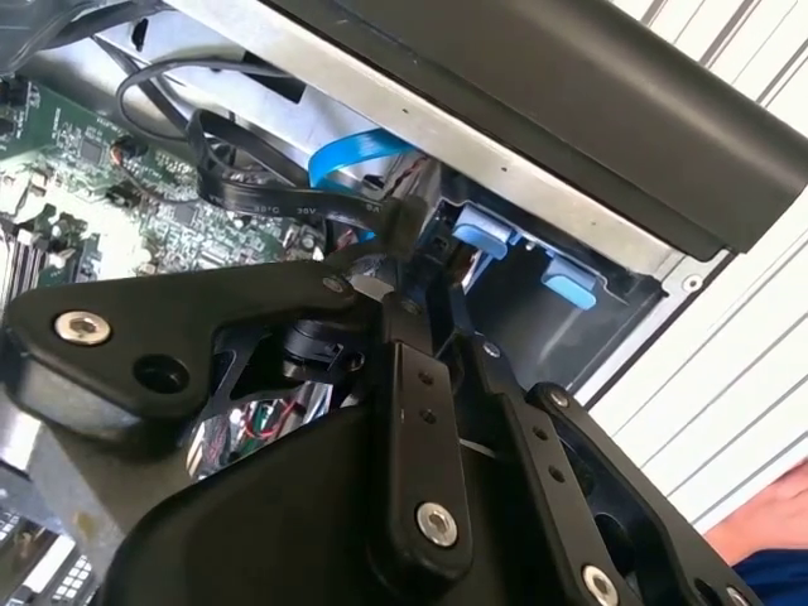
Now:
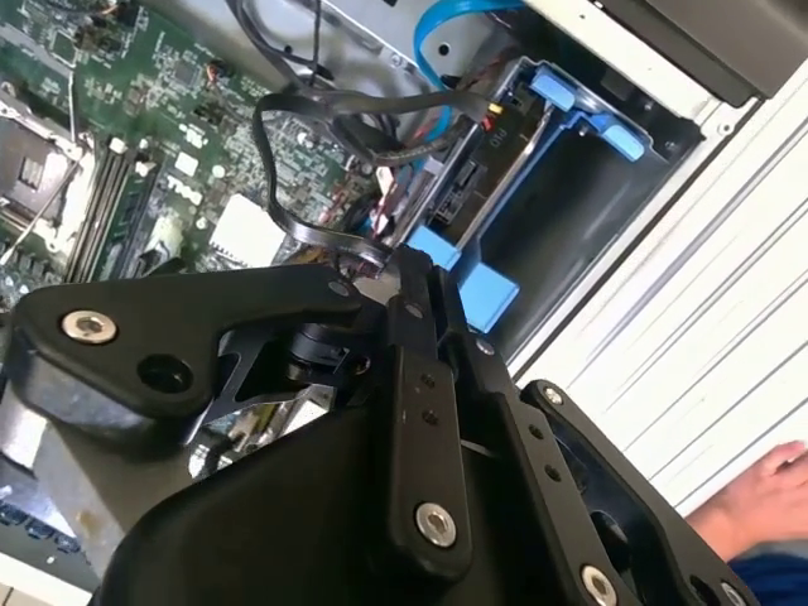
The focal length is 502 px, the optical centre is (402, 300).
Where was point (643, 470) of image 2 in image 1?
hidden
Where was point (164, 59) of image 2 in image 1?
[66, 138]
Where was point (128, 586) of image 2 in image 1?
on the gripper
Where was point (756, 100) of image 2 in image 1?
[727, 253]
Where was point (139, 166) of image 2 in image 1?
[53, 257]
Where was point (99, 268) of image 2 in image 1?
hidden
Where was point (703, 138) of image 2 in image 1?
[666, 294]
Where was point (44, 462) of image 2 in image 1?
on the gripper
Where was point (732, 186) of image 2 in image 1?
hidden
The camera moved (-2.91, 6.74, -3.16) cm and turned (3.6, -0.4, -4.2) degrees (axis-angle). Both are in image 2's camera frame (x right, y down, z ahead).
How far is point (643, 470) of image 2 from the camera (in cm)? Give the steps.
Same point in image 1: hidden, so can't triangulate
Depth by eye ≈ 42.8 cm
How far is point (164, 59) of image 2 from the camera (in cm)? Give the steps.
Same point in image 1: (66, 138)
Lens distortion: small
Without the rotation = (66, 138) rotated by (-3.6, 0.4, 4.2) degrees = (89, 150)
Shift in y = 150 − 59 = 91 px
Pixels from centre = 150 − 300 = -150 px
Depth = (focal length × move down − pixels from centre × move ahead) / shift = (502 × 6.74 − (-150) × (-3.16)) / 91 = (3383.48 − 474) / 91 = 2909.48 / 91 = 32.0 cm
